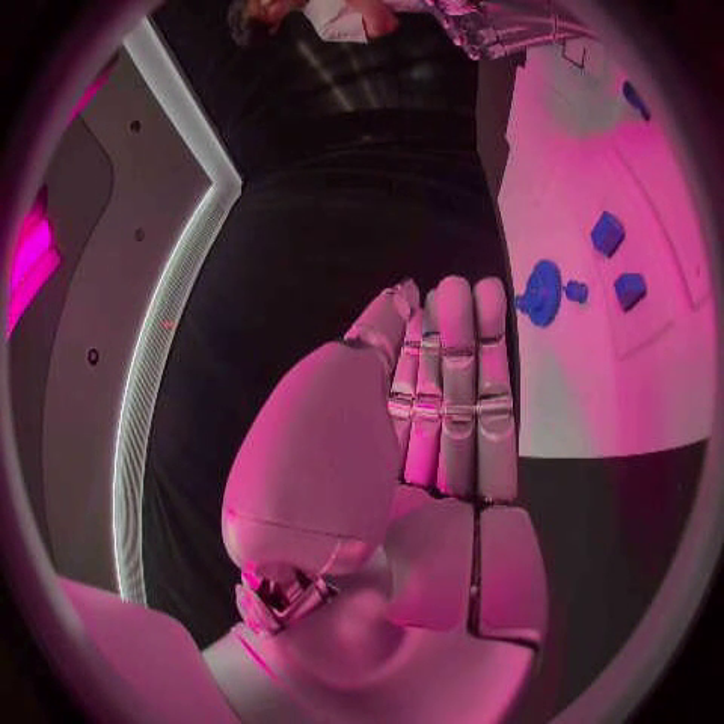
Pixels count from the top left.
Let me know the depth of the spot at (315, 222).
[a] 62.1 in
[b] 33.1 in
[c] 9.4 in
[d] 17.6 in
b
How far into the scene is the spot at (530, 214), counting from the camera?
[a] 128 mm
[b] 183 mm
b
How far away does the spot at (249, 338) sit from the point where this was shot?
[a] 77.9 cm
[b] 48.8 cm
a
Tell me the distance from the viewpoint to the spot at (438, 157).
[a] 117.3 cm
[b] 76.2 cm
b
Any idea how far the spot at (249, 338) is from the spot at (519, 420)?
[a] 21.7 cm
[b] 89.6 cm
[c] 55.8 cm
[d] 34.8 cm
b
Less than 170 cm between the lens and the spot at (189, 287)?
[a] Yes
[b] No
a
